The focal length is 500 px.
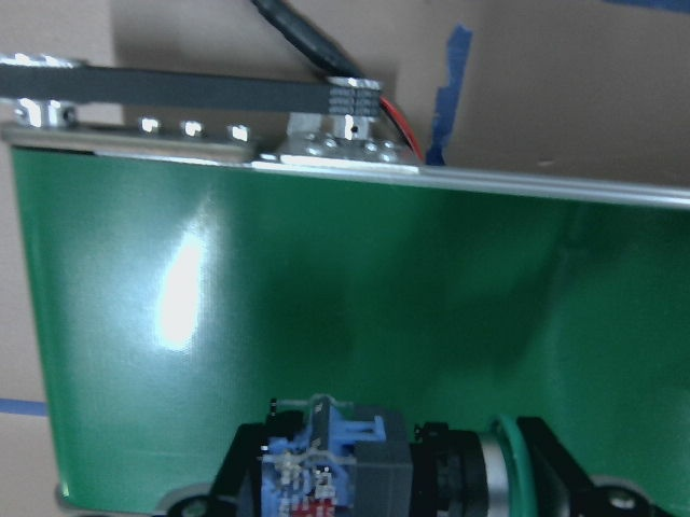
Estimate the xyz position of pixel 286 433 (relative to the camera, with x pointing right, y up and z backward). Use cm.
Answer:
(-1.8, -4.9, -14.3)

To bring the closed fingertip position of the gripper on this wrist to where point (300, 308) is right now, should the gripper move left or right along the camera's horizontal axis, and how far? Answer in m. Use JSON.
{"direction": "left", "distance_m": 0.029}

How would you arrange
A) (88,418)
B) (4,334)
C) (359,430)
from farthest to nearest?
(4,334) > (88,418) > (359,430)

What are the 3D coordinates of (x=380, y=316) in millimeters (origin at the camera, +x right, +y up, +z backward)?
(11, -20, -178)

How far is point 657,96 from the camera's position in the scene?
222 mm

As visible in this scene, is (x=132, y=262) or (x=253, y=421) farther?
(x=253, y=421)

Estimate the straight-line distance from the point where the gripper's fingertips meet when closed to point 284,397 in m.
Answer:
0.05

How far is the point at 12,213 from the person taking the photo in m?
0.24

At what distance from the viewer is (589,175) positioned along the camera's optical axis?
234 millimetres

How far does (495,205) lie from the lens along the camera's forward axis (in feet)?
0.54

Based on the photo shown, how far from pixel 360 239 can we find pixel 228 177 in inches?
1.86

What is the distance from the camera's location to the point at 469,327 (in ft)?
0.59

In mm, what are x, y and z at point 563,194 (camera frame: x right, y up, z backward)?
(70, 22, -163)

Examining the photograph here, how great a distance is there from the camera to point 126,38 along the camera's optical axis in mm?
208

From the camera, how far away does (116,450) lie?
19.7cm

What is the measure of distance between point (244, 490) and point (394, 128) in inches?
6.26

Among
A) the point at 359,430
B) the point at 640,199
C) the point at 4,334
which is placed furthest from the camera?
the point at 4,334

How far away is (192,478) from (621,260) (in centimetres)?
18.3

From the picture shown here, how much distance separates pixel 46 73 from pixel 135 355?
97 millimetres

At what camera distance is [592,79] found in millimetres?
218

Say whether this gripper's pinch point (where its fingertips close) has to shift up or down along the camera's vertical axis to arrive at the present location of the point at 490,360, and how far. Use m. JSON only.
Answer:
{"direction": "up", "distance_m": 0.020}

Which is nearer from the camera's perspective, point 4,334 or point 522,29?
point 522,29

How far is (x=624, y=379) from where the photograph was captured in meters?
0.19

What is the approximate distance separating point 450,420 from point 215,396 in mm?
90

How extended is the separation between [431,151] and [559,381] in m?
0.11

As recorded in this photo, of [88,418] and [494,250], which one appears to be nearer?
[494,250]

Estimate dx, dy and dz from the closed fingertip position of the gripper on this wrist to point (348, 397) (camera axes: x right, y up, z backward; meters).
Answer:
(-0.012, 0.005, -0.029)
